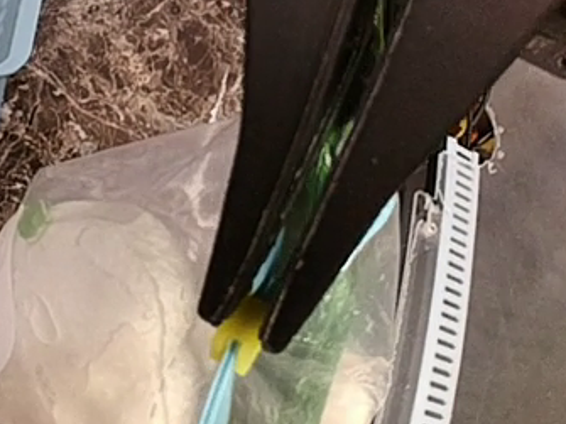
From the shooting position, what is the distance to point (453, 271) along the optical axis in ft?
1.491

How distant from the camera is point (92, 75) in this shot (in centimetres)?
37.0

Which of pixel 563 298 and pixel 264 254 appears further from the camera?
pixel 563 298

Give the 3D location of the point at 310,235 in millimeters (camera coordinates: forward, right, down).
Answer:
(85, 4, 3)

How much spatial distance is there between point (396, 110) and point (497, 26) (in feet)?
0.057

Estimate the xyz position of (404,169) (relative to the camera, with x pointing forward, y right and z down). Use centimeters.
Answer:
(7.8, 1.7, -0.5)

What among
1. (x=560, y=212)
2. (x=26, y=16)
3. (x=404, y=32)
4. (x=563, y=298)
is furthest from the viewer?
(x=560, y=212)

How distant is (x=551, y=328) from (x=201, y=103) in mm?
368

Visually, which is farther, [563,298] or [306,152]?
[563,298]

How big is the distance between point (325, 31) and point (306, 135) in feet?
0.049

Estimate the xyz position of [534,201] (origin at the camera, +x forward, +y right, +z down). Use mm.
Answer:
(539, 249, -5)

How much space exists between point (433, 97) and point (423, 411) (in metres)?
0.370

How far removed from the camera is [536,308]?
490 mm

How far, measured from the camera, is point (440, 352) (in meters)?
0.421

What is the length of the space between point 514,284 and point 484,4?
0.464 metres

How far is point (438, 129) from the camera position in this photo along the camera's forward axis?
0.075 metres

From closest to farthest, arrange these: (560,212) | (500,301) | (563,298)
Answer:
(500,301) < (563,298) < (560,212)

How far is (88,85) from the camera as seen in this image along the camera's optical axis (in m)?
0.366

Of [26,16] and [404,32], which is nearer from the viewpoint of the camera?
[404,32]

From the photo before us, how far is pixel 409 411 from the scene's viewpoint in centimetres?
39.2

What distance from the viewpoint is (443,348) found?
0.424 meters

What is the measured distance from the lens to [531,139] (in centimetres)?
57.3

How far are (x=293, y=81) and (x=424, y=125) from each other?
0.062 ft
